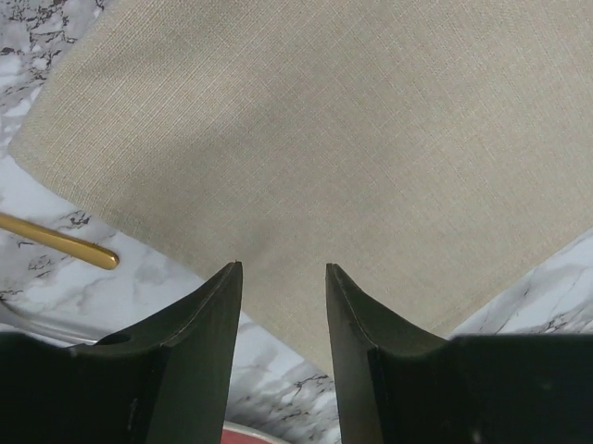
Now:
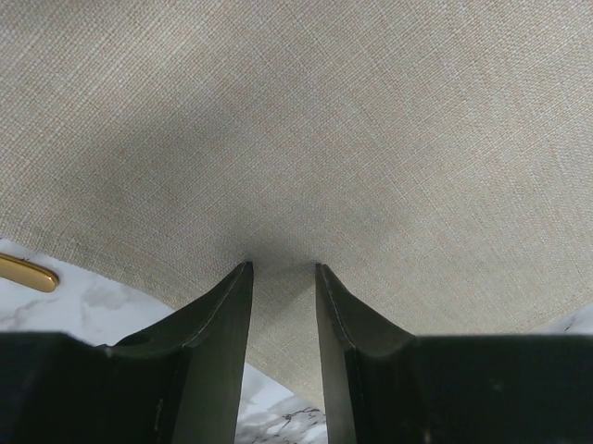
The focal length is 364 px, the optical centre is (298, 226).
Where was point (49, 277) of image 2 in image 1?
[112, 258]
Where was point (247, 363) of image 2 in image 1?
[262, 330]
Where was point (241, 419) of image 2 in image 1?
[259, 387]
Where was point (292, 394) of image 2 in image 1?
[302, 360]
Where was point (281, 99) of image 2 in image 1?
[281, 115]
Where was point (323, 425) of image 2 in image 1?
[330, 395]
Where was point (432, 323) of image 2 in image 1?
[411, 289]
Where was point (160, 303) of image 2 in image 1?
[194, 275]
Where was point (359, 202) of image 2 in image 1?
[342, 188]
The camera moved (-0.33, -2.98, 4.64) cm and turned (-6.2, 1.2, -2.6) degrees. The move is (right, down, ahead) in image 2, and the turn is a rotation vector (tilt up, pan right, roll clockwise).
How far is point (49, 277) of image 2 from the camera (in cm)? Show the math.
Same point in image 1: (112, 258)
Lens distortion: small
Without the rotation = (112, 258) rotated by (6.2, -1.2, 2.6) degrees = (102, 210)
Parallax in y = 210 - 277 = -67 px
Pixels from centre = 210 - 226 = -16 px
Depth = (focal length · move down - pixels from centre · move ahead) / parallax = (364 · (-2.98) - (-16) · 4.64) / (-67) = (-1084.72 - (-74.24)) / (-67) = -1010.48 / (-67) = 15.1 cm
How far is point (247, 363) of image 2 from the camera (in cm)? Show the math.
Same point in image 1: (262, 330)
Lens distortion: small
Without the rotation = (262, 330) rotated by (6.2, -1.2, 2.6) degrees = (252, 287)
Parallax in y = 287 - 363 = -76 px
Pixels from centre = 287 - 226 = 61 px
Depth = (focal length · move down - pixels from centre · move ahead) / parallax = (364 · (-2.98) - 61 · 4.64) / (-76) = (-1084.72 - 283.04) / (-76) = -1367.76 / (-76) = 18.0 cm
